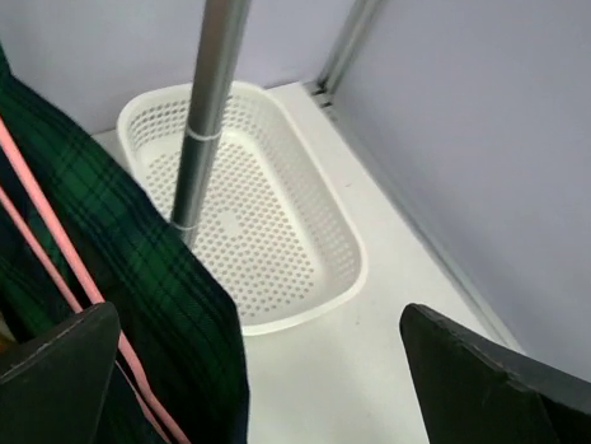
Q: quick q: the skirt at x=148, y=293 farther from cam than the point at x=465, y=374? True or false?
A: true
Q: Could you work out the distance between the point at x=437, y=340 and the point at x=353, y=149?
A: around 75.5 centimetres
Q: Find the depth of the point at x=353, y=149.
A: around 86.3 centimetres
